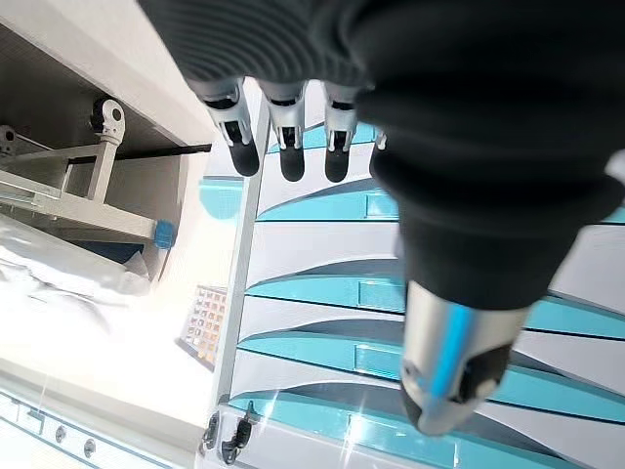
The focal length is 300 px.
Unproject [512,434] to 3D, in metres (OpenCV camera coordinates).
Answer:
(0.177, 0.158, 0.255)

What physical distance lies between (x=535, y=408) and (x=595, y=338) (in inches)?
3.04

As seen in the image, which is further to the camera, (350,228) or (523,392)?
(350,228)

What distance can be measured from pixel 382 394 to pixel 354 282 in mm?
119

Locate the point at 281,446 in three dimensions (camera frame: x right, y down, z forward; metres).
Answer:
(-0.028, 0.220, 0.337)

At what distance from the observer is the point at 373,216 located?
35.1cm

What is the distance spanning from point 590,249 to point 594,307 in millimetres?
51

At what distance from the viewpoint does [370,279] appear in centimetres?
33.5

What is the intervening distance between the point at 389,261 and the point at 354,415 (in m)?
0.168

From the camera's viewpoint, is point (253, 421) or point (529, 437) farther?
point (253, 421)

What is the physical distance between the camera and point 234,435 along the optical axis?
1.193 ft

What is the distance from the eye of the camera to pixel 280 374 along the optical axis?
1.170ft

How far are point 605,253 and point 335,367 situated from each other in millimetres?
270

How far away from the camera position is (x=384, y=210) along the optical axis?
0.347 meters

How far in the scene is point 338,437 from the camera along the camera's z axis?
0.313 metres

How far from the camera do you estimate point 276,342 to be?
1.215ft

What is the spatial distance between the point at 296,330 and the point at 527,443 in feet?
0.782

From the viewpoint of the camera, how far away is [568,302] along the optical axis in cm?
26.3

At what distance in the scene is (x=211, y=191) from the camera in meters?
0.573

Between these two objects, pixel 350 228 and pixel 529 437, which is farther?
pixel 350 228

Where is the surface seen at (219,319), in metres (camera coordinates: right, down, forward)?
(-0.152, 0.115, 0.514)
